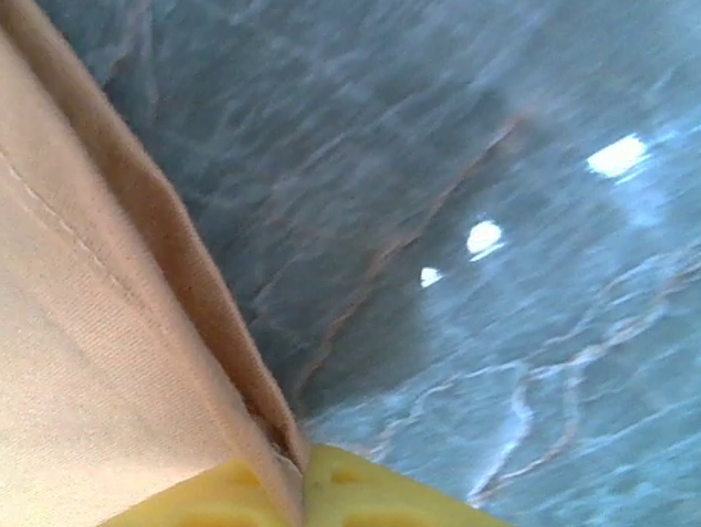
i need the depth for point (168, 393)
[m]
I'd estimate 0.096 metres.
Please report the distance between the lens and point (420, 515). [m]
Somewhere near 0.072 metres.
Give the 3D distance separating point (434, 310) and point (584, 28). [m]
0.045 metres or so.
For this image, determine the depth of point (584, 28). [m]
Approximately 0.076 metres.
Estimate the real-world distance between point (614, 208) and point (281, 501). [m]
roughly 0.061 metres
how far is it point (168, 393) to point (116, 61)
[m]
About 0.052 metres, straight-line.
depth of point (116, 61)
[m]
It's 0.075 metres away.
